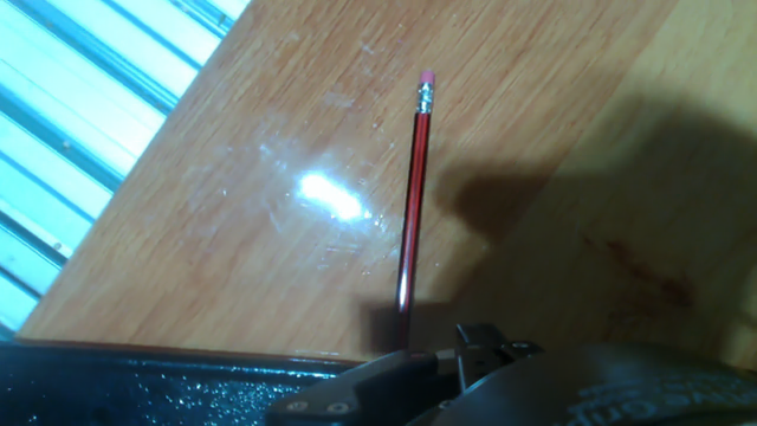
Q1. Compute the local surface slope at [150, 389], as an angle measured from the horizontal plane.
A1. approximately 1 deg

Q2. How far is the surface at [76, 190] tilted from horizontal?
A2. approximately 1 deg

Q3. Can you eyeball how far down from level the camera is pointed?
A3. approximately 88 deg

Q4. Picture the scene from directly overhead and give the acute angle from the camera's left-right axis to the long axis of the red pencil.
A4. approximately 85 deg

